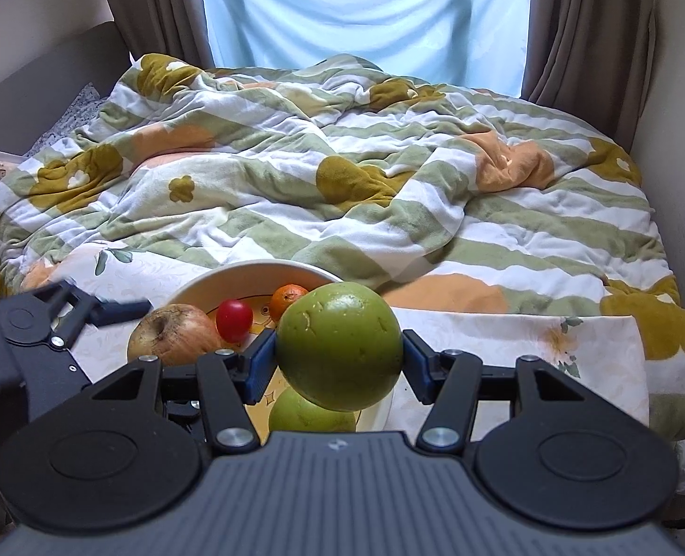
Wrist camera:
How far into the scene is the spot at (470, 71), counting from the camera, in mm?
~1086 millimeters

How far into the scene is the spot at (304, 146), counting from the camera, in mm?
~681 millimeters

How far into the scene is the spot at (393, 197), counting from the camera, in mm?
~584 millimeters

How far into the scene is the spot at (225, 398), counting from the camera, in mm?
~73 millimeters

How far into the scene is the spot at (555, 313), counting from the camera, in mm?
~407 millimeters

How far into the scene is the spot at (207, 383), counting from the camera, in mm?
~80 millimeters

